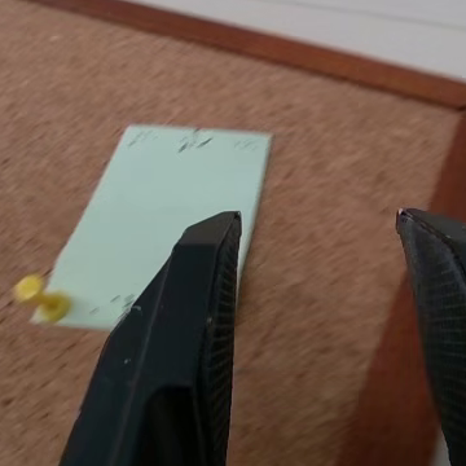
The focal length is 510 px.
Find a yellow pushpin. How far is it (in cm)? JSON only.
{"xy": [52, 304], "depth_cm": 12.4}
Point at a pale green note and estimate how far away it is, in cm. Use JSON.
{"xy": [170, 177], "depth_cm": 15.8}
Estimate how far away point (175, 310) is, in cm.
6.9
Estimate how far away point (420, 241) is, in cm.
8.9
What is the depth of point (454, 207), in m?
0.147
